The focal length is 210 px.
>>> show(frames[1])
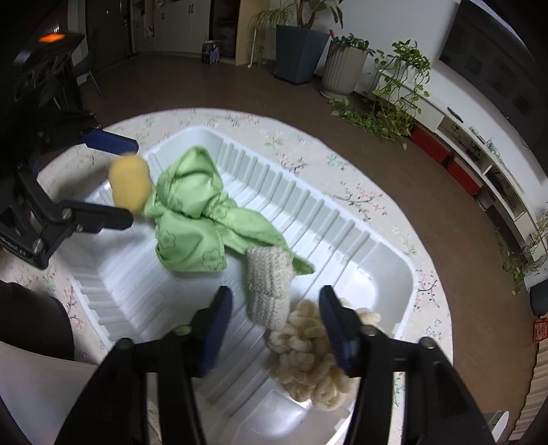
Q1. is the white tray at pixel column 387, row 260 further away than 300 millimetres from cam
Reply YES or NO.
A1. NO

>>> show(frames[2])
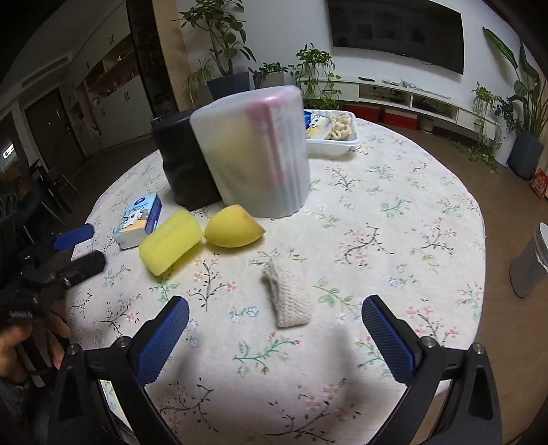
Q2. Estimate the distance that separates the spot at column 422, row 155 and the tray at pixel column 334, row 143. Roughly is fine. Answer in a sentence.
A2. My estimate is 180 millimetres.

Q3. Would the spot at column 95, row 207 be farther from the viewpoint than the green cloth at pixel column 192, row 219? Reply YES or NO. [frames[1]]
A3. NO

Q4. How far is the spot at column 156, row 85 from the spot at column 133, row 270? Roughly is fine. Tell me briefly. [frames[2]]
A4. Somewhere around 2742 millimetres.

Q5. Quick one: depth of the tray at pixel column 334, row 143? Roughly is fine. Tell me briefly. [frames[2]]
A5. Depth: 270 millimetres.

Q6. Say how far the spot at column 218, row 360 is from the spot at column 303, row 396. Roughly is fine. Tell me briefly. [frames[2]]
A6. About 65 millimetres, straight-line.

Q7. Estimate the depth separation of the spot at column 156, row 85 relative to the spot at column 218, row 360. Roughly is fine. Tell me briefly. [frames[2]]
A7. 1605 millimetres behind.

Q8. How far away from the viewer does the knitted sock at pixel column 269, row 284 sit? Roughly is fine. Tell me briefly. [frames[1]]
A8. 124 millimetres from the camera.

